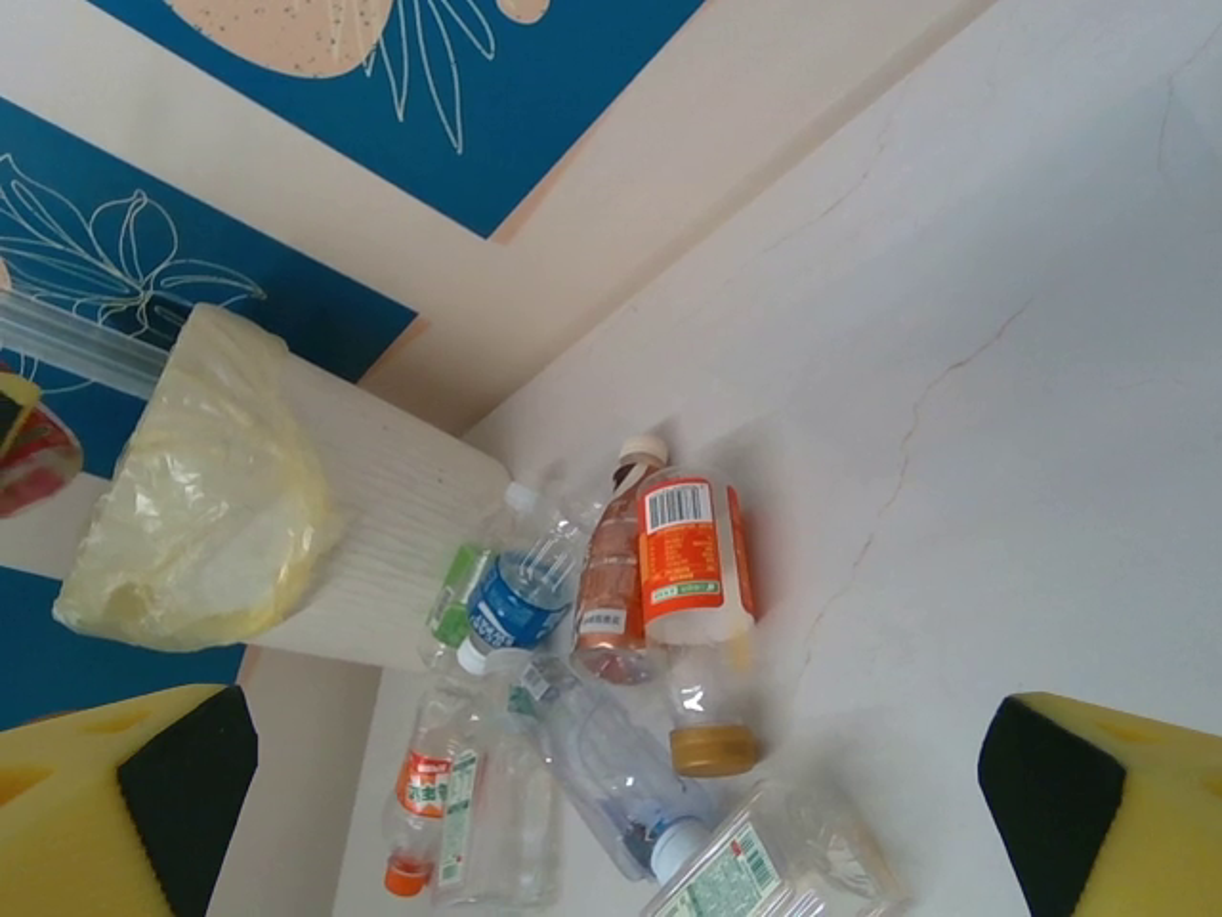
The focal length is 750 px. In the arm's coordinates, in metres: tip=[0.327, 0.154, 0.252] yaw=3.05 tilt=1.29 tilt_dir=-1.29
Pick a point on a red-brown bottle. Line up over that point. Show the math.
Red-brown bottle: pixel (608, 574)
Where the gripper would land: right of the image
Offset right in the image ≈ -0.230 m
Offset up in the image ≈ 0.178 m
Image right, in the arm's axes = (cos(yaw), sin(yaw)) = (cos(3.05), sin(3.05)) = (-0.996, 0.091)
Image up, in the arm's axes = (-sin(yaw), cos(yaw)) = (-0.091, -0.996)
Move = offset right × image right + offset up × image up = -0.230 × (-0.996, 0.091) + 0.178 × (-0.091, -0.996) = (0.213, -0.198) m
Goal = tip + move = (0.327, 0.154) + (0.213, -0.198) = (0.540, -0.044) m
Length of the move = √(0.213² + (-0.198)²) = 0.291 m
Already lined up (within 0.02 m)? 0.291 ≥ 0.02, so no
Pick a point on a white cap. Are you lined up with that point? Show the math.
White cap: pixel (646, 449)
Where the gripper would land: right of the image
Offset right in the image ≈ -0.223 m
Offset up in the image ≈ 0.278 m
Image right, in the arm's axes = (cos(yaw), sin(yaw)) = (cos(3.05), sin(3.05)) = (-0.996, 0.091)
Image up, in the arm's axes = (-sin(yaw), cos(yaw)) = (-0.091, -0.996)
Move = offset right × image right + offset up × image up = -0.223 × (-0.996, 0.091) + 0.278 × (-0.091, -0.996) = (0.197, -0.297) m
Goal = tip + move = (0.327, 0.154) + (0.197, -0.297) = (0.524, -0.143) m
Length of the move = √(0.197² + (-0.297)²) = 0.356 m
Lined up (within 0.02 m)? 0.356 ≥ 0.02, so no
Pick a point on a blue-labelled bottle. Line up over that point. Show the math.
Blue-labelled bottle: pixel (518, 597)
Where the gripper would land: right of the image
Offset right in the image ≈ -0.334 m
Offset up in the image ≈ 0.204 m
Image right, in the arm's axes = (cos(yaw), sin(yaw)) = (cos(3.05), sin(3.05)) = (-0.996, 0.091)
Image up, in the arm's axes = (-sin(yaw), cos(yaw)) = (-0.091, -0.996)
Move = offset right × image right + offset up × image up = -0.334 × (-0.996, 0.091) + 0.204 × (-0.091, -0.996) = (0.314, -0.234) m
Goal = tip + move = (0.327, 0.154) + (0.314, -0.234) = (0.641, -0.080) m
Length of the move = √(0.314² + (-0.234)²) = 0.392 m
Already lined up (within 0.02 m)? 0.392 ≥ 0.02, so no
